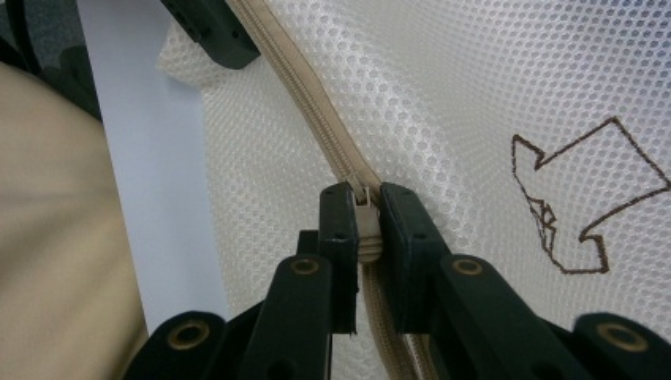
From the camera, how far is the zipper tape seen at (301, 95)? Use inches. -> 3.8 inches, roughly.
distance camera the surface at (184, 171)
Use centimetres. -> It's 17.9 centimetres away.
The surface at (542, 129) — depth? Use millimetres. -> About 139 millimetres from the camera.
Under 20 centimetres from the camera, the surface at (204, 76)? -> Yep.
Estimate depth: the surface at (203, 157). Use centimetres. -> I'd estimate 17.7 centimetres.
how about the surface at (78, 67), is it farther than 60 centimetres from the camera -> Nope.
